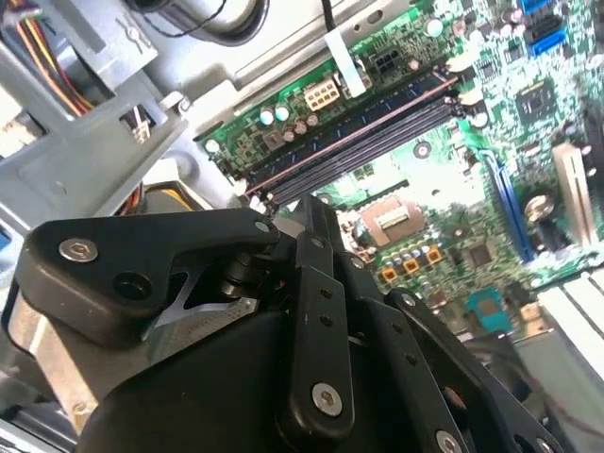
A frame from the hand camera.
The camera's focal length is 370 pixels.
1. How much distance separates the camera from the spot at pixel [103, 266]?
Roughly 2.7 in from the viewpoint.
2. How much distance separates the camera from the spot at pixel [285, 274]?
Roughly 4.2 in from the viewpoint.
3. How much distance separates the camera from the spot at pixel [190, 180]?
Roughly 10.6 in from the viewpoint.
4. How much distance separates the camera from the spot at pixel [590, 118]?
Roughly 8.7 in from the viewpoint.
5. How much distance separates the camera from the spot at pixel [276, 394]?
Roughly 2.6 in from the viewpoint.
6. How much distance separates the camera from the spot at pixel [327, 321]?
Roughly 3.2 in from the viewpoint.
